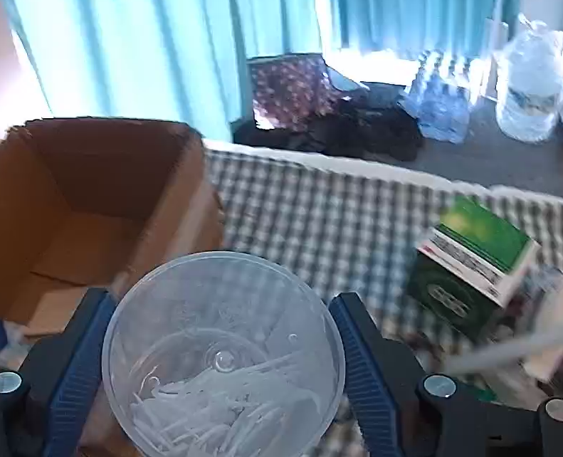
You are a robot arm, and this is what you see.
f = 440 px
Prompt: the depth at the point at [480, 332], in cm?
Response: 34.3 centimeters.

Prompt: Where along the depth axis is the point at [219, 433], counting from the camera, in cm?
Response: 9.3 centimeters.

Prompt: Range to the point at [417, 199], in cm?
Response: 46.6 centimeters.

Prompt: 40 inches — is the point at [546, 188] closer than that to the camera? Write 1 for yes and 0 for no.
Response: 0

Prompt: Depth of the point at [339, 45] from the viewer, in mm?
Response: 2000 millimeters.

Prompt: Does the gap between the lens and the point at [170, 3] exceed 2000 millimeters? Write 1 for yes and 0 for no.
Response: 0

